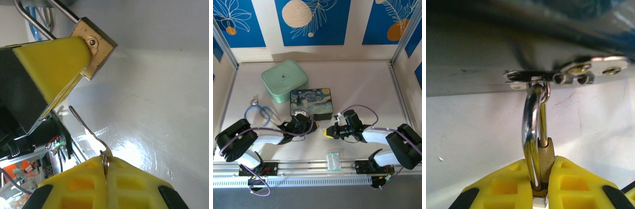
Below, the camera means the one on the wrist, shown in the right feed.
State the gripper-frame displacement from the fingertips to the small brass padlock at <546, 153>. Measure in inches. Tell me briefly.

To get to the small brass padlock at <546, 153>: 0.1in to the right, 0.5in up and 0.1in back.

